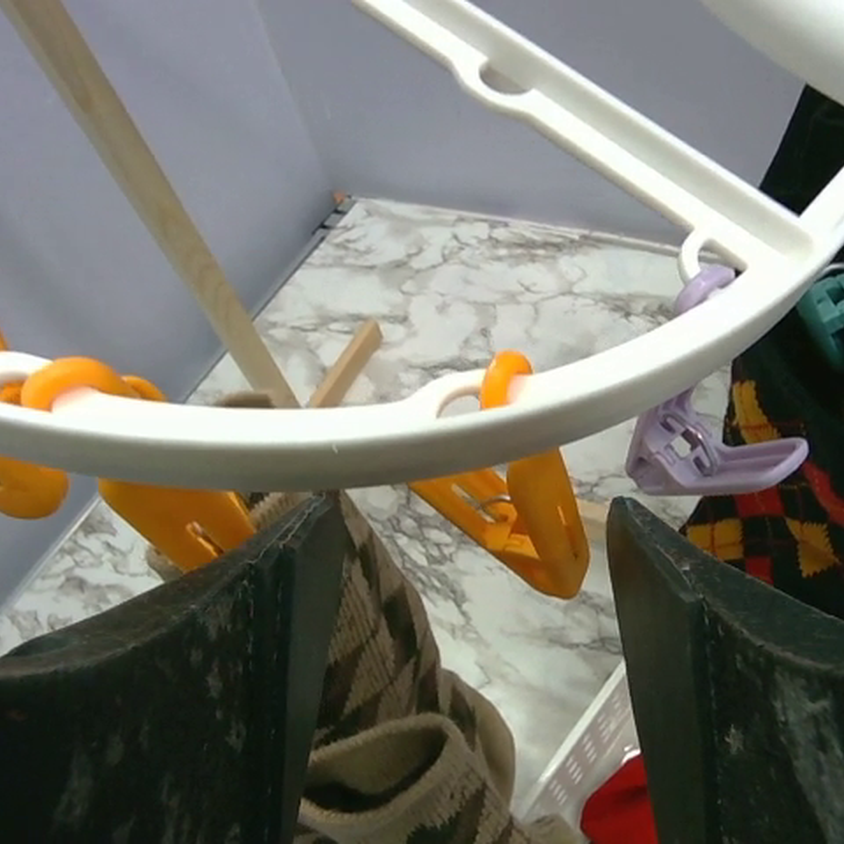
**tool tip to the orange clip at pixel (524, 537), distance please**
0.5 inches

**How far must the arm move sideways so the gripper is aligned with the dark argyle sock at pixel (799, 535)?**
Right by 5.2 inches

**how much to nudge the hand left or right for the white basket at pixel (600, 742)**
Right by 2.7 inches

